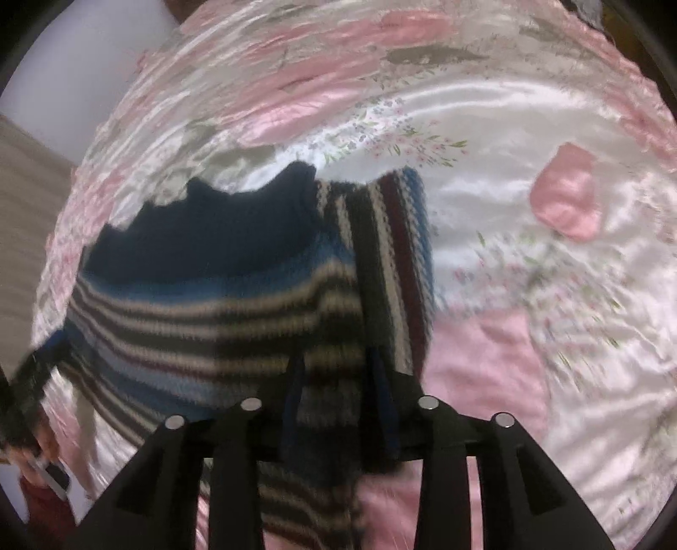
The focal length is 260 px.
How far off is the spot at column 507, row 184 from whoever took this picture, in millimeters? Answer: 139
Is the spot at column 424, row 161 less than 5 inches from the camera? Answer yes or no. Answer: No
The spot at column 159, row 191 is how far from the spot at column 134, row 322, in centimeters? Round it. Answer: 19
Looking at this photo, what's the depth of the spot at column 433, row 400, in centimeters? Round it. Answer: 8
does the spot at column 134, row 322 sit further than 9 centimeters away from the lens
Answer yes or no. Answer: Yes
